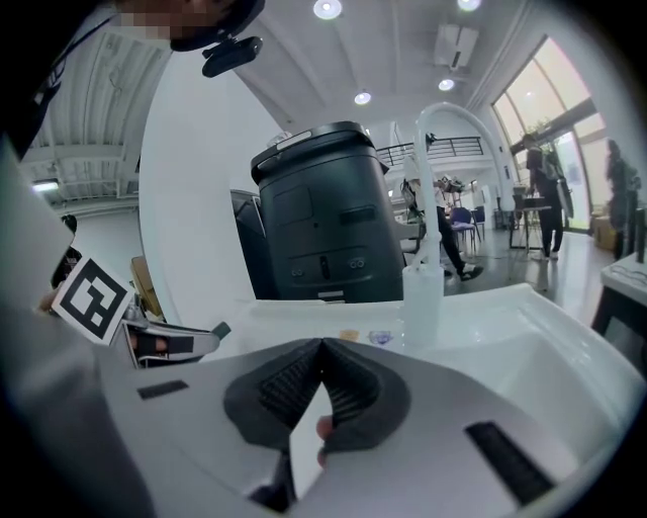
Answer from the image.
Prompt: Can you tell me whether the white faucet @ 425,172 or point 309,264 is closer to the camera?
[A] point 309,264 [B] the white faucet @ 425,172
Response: B

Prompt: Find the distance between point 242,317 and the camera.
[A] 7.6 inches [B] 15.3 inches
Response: B

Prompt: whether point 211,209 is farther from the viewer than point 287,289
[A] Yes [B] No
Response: B

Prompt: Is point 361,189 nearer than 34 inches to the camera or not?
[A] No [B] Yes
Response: B

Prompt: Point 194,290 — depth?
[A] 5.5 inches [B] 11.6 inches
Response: B

